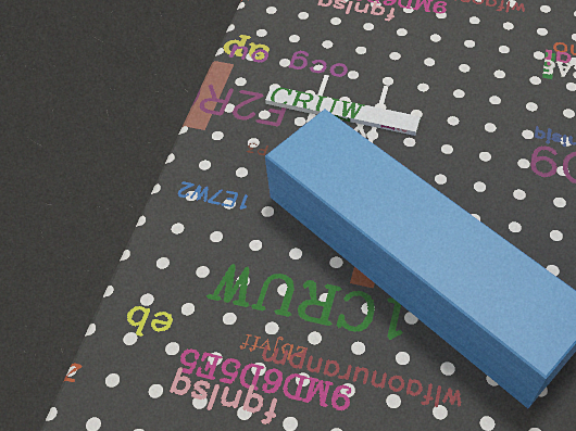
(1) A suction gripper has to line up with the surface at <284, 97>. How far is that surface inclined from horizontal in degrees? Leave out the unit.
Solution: 1
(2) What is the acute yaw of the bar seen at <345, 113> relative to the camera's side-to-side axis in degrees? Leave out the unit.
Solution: 18
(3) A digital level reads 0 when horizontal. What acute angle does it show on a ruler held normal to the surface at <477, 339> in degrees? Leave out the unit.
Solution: 0
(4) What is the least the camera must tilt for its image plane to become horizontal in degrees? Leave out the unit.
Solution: 33
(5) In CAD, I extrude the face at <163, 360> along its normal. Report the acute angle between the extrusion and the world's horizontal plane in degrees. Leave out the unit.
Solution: 90
